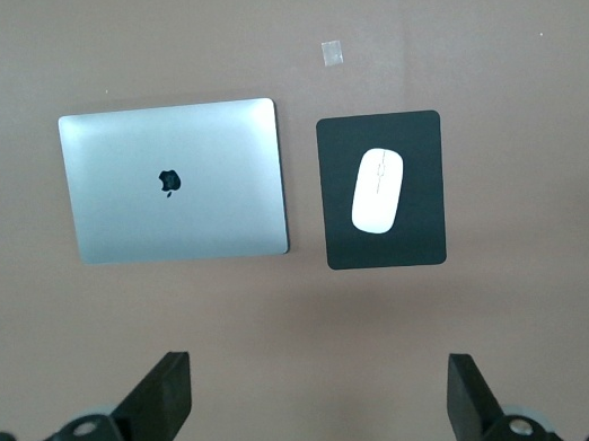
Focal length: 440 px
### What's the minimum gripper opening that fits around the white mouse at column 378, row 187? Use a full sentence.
The width across the white mouse at column 378, row 187 works out to 57 mm.

